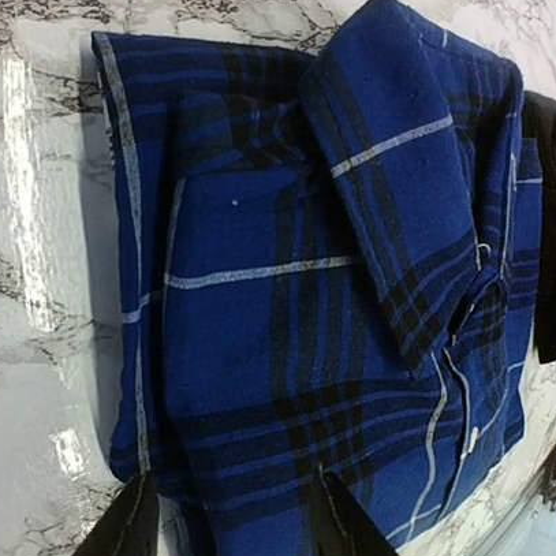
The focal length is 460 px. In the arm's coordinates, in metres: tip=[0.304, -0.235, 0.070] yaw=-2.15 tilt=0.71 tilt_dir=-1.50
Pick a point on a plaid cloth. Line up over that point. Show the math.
Plaid cloth: pixel (328, 212)
Where the gripper would land: (145, 427)
Gap right in the image: about 0.053 m
Gap up in the image: about 0.066 m
Image right, in the arm's axes = (cos(yaw), sin(yaw)) = (cos(-2.15), sin(-2.15)) = (-0.547, -0.837)
Image up, in the arm's axes = (-sin(yaw), cos(yaw)) = (0.837, -0.547)
Move = gap right * image right + gap up * image up = 0.053 * (-0.547, -0.837) + 0.066 * (0.837, -0.547) = (0.026, -0.080) m
Target = tip + move = (0.304, -0.235) + (0.026, -0.080) = (0.330, -0.315) m
Length of the move = sqrt(0.026^2 + (-0.080)^2) = 0.084 m
Lined up already (within 0.02 m)? 0.084 >= 0.02, so no
